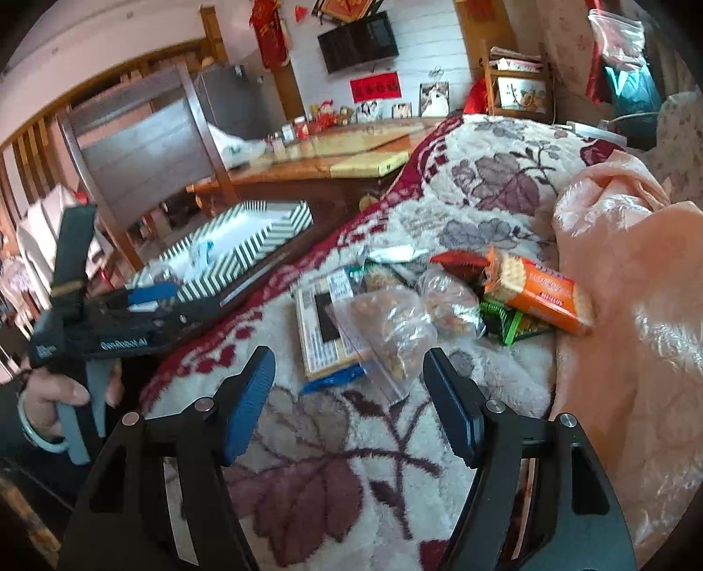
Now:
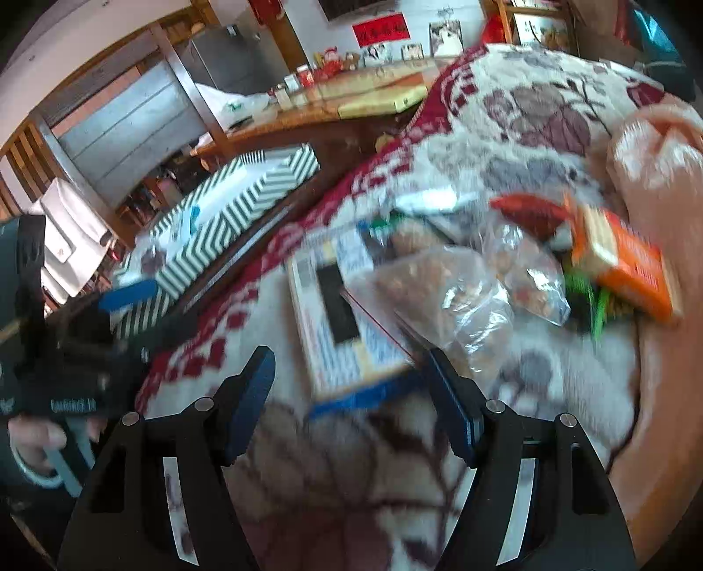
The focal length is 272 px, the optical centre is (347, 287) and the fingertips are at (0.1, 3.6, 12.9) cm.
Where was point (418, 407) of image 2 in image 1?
[377, 384]
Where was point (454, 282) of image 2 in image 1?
[397, 308]
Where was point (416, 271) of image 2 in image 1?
[376, 300]
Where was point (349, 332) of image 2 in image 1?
[332, 335]
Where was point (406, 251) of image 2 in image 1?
[373, 288]
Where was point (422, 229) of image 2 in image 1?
[386, 274]
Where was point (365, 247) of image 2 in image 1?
[349, 283]
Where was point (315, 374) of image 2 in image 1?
[308, 361]
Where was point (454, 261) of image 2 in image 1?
[400, 296]
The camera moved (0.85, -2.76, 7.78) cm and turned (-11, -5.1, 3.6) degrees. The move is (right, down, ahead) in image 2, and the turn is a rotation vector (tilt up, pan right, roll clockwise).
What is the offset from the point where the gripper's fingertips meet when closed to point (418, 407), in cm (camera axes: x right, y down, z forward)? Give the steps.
In image 1: (377, 384)
Lens distortion: small
With the camera's turn undone = (377, 384) rotated by (11, 5.1, -3.6) degrees = (404, 327)
Parallax in y = 327 - 407 = -80 px
Pixels from centre = 327 - 287 = 40 px
Depth = (focal length * move down - pixels from centre * move ahead) / parallax = (272 * (-2.76) - 40 * 7.78) / (-80) = (-750.72 - 311.2) / (-80) = -1061.92 / (-80) = 13.3 cm
Right of the camera: about 3.8 cm
Down from the camera: about 6.4 cm
From the fingertips = (right, down, depth) - fingertips = (3.8, 6.4, 13.3) - (0.1, 3.6, 12.9) = (3.7, 2.8, 0.4) cm
Between the fingers? no
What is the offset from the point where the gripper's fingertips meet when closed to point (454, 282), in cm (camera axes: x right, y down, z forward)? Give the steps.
In image 1: (397, 308)
Lens distortion: small
With the camera's turn undone = (397, 308) rotated by (11, 5.1, -3.6) degrees = (422, 251)
Parallax in x = 422 - 454 = -32 px
Pixels from centre = 422 - 347 = 75 px
Depth = (focal length * move right - pixels from centre * move ahead) / parallax = (272 * 0.85 - 75 * 7.78) / (-32) = (231.2 - 583.5) / (-32) = -352.3 / (-32) = 11.0 cm
Right of the camera: about 4.6 cm
Down from the camera: about -0.2 cm
From the fingertips = (right, down, depth) - fingertips = (4.6, -0.2, 11.0) - (0.1, 3.6, 12.9) = (4.5, -3.8, -1.9) cm
Between the fingers? no
